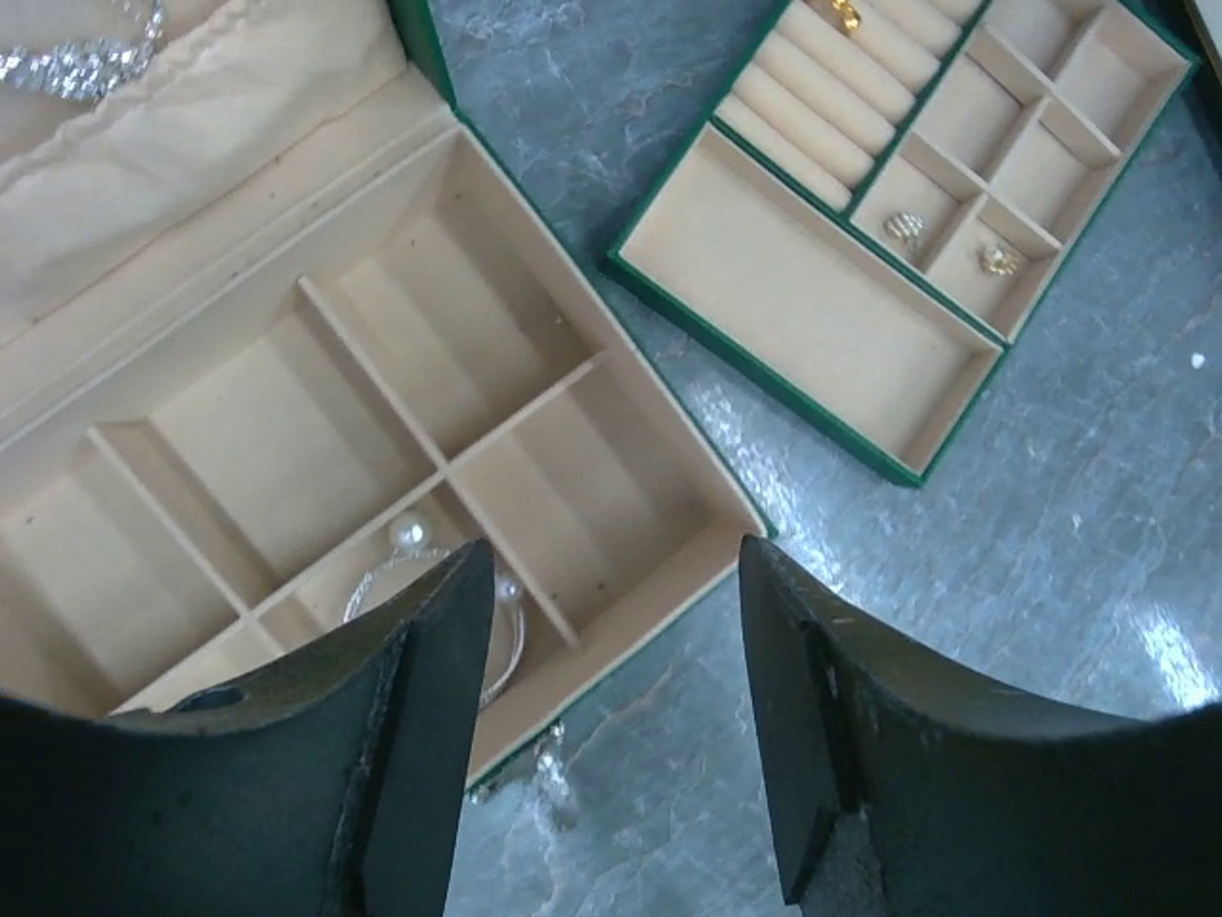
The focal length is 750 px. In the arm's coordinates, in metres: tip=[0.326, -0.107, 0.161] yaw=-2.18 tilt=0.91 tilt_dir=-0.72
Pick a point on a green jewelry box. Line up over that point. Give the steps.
Green jewelry box: pixel (867, 218)
Where the gripper would land: (566, 518)
Error right in the image ≈ 0.120 m
Error up in the image ≈ 0.119 m
Image right, in the arm's axes = (cos(yaw), sin(yaw)) = (cos(-2.18), sin(-2.18)) = (-0.572, -0.820)
Image up, in the arm's axes = (-sin(yaw), cos(yaw)) = (0.820, -0.572)
Move = error right × image right + error up × image up = 0.120 × (-0.572, -0.820) + 0.119 × (0.820, -0.572) = (0.029, -0.166) m
Target = tip + move = (0.326, -0.107) + (0.029, -0.166) = (0.355, -0.273) m
Length of the move = √(0.029² + (-0.166)²) = 0.169 m
Lined up before the move (within 0.02 m)? 0.169 ≥ 0.02, so no
